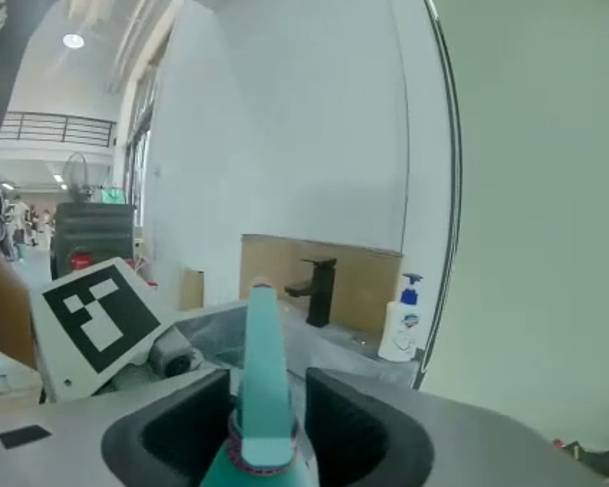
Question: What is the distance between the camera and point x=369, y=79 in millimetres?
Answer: 571

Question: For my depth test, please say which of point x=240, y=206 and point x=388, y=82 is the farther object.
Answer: point x=240, y=206

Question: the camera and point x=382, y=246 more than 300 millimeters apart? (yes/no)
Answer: Yes

